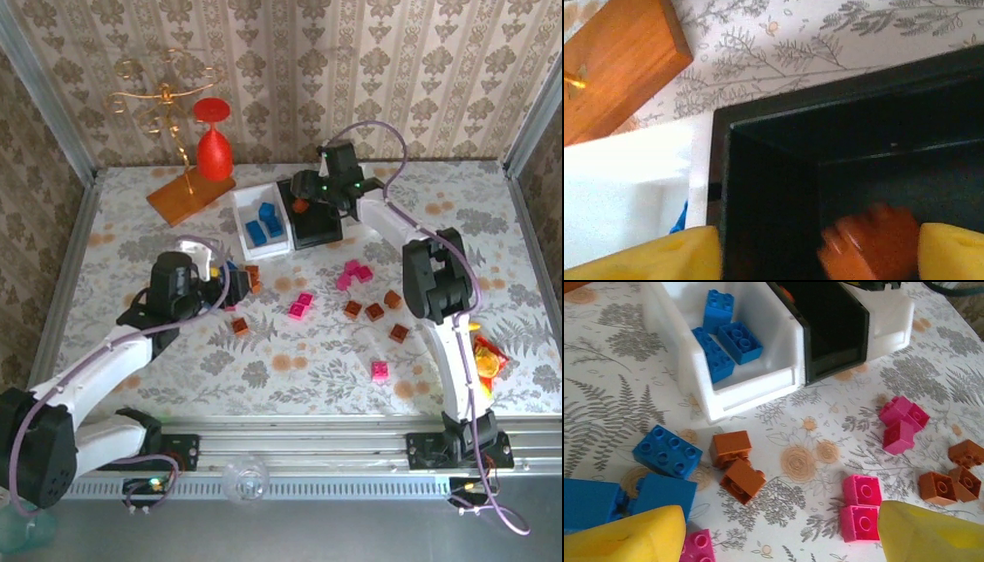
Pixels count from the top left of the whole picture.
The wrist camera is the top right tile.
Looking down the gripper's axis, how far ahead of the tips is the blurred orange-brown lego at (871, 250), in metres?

0.032m

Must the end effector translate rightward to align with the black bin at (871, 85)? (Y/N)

Y

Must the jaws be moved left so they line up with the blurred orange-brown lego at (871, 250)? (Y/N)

N

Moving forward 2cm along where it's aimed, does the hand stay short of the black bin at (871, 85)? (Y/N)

Y

